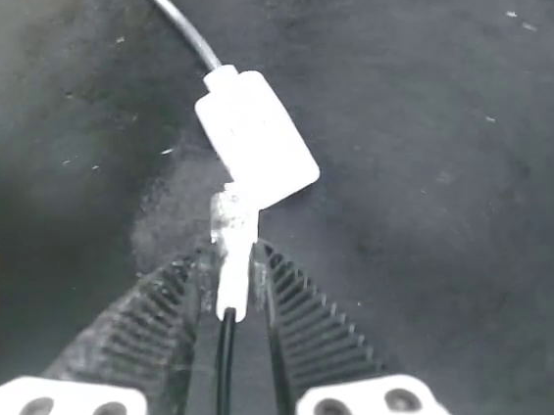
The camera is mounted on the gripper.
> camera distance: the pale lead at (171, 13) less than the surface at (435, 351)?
Yes.
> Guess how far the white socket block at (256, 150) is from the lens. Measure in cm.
Around 18 cm.
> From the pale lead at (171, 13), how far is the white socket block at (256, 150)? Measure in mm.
The distance is about 65 mm.
